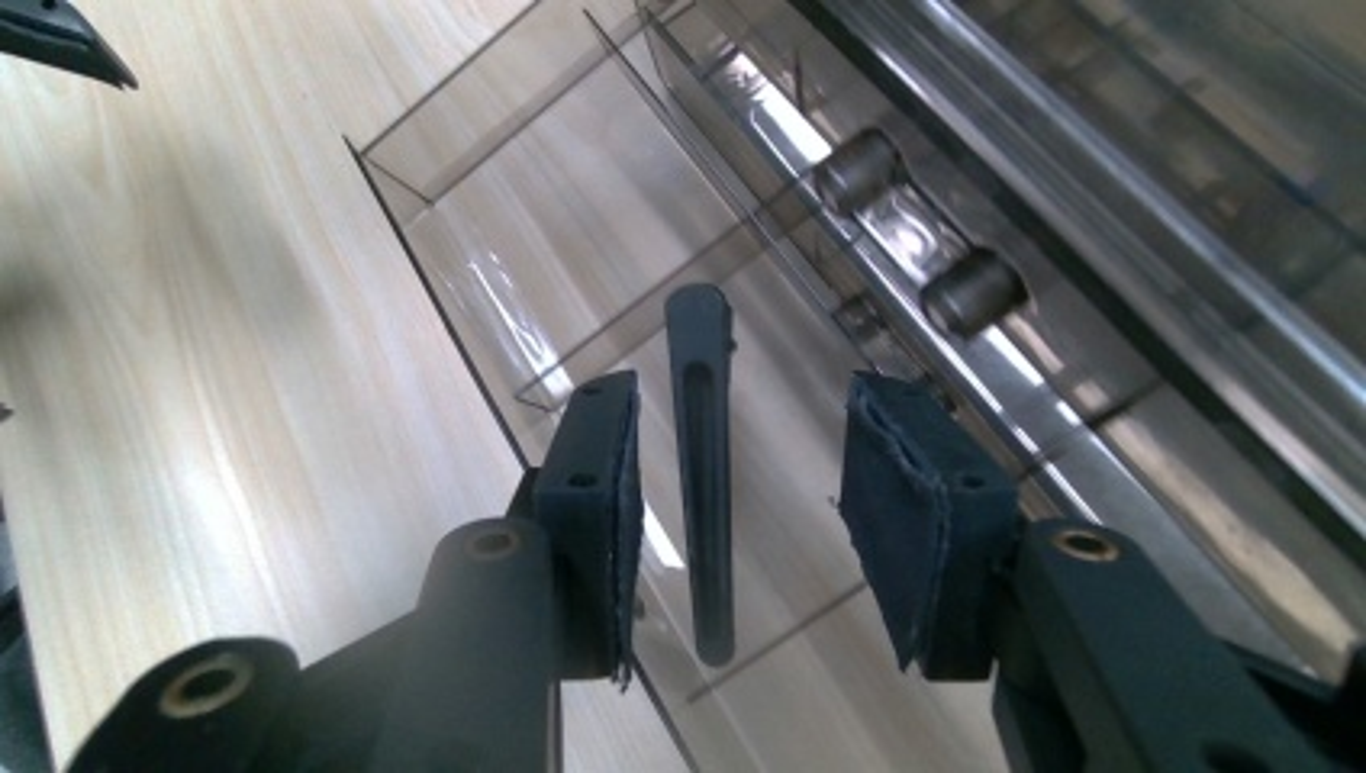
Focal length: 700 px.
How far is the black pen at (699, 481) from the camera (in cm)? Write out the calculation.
Real size ~ 7.2 cm
Opposite edges: (699, 285), (699, 655)
Apparent size = 655 - 285 = 370 px
Depth = focal length * real size / apparent size = 700 * 7.2 / 370 = 13.6 cm
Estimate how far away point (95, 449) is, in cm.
23.8
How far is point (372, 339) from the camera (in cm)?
22.2
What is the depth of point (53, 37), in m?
0.168
